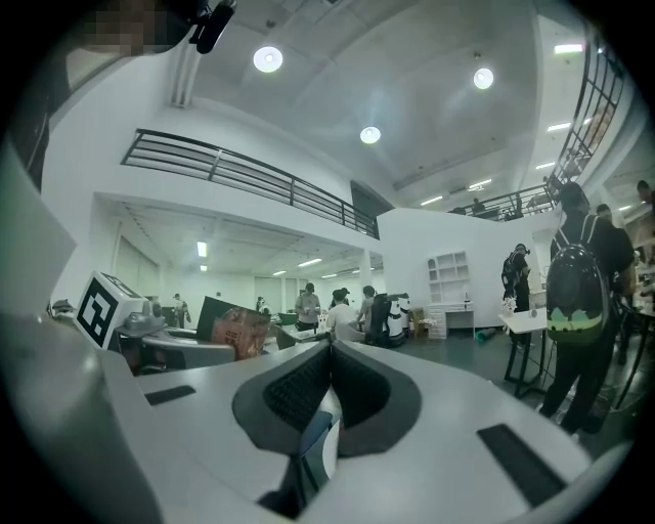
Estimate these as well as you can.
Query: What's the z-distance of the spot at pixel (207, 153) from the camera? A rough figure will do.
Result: Roughly 2.0 metres
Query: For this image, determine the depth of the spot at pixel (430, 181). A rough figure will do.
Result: Roughly 6.2 metres
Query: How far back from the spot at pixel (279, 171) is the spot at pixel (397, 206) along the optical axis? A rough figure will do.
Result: Roughly 4.2 metres
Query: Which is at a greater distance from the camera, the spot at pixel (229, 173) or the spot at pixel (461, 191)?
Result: The spot at pixel (461, 191)
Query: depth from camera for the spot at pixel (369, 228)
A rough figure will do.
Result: Roughly 5.5 metres
